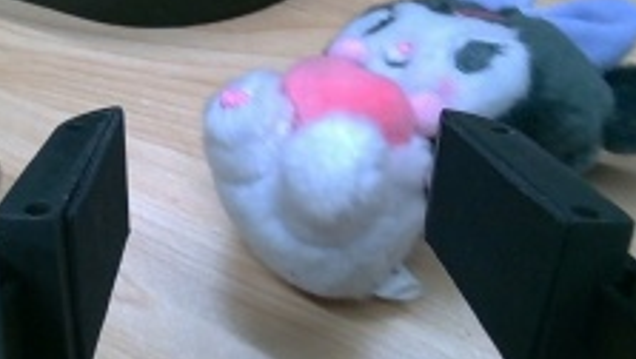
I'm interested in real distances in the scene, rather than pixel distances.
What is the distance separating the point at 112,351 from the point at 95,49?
0.400 ft

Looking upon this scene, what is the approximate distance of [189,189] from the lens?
182 mm

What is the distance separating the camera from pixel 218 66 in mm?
218

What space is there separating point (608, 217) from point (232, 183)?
0.086 metres

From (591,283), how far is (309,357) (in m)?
0.086

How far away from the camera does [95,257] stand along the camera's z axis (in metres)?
0.079

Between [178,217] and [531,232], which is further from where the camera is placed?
[178,217]

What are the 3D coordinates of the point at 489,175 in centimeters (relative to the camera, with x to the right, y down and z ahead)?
(2.3, -0.1, 9.0)

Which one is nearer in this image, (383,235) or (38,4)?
(383,235)

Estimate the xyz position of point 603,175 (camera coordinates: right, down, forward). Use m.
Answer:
(0.082, -0.002, 0.194)

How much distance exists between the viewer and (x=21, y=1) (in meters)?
0.240

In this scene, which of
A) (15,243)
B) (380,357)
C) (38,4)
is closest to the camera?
(15,243)

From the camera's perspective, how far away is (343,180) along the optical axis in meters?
0.131

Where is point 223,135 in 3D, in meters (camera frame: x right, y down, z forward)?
(-0.021, -0.010, 0.138)

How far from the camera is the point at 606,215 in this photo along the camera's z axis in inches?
3.03

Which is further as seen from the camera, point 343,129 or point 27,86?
point 27,86

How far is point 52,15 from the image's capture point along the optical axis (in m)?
0.235

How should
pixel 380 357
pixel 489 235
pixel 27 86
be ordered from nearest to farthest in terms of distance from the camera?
pixel 489 235 < pixel 380 357 < pixel 27 86

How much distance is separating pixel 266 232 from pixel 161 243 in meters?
0.040

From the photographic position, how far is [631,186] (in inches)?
7.56

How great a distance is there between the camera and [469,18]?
0.511 feet

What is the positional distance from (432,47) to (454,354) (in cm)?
7.2

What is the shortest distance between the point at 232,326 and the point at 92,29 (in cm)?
13.8
